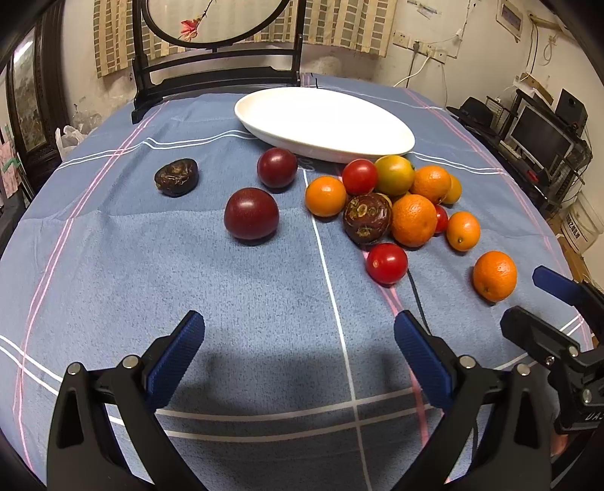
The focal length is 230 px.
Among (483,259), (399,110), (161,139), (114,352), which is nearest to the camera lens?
(114,352)

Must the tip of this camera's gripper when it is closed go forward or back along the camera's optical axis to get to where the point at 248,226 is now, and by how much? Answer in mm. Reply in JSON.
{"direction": "forward", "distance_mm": 26}

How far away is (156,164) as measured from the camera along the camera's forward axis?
0.233 metres

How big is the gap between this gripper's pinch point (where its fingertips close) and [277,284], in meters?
0.030

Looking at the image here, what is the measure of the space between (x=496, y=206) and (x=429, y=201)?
207 mm

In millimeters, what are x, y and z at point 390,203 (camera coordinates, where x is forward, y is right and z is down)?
(187, 79, -39)

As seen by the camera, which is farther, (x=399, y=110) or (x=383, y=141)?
(x=399, y=110)

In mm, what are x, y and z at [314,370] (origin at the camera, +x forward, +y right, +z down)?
(122, 9, 71)

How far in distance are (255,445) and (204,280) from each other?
0.113m

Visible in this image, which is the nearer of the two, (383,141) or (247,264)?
(247,264)

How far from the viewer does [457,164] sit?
30.7 cm

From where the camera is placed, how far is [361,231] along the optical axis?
17.1 cm

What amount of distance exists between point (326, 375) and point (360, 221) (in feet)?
0.367

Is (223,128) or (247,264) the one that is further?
(223,128)

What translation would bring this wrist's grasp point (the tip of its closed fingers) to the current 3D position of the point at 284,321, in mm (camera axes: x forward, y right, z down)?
(9, -9, 11)

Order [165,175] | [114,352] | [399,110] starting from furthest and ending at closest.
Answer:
1. [399,110]
2. [165,175]
3. [114,352]

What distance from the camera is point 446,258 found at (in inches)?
7.16

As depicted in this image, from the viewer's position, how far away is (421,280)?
167 millimetres

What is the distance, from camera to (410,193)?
0.197 m

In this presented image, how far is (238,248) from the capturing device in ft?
0.565

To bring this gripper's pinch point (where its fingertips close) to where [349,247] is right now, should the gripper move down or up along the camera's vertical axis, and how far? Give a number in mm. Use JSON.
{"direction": "up", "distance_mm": 35}

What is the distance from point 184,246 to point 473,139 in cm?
60.6

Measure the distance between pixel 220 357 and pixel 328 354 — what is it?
2.55 inches

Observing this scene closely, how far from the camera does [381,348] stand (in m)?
0.131

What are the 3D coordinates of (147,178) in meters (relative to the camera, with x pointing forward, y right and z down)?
(0.216, -0.172, -0.080)

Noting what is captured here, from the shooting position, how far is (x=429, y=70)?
835 mm

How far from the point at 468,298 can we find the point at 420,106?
0.583 m
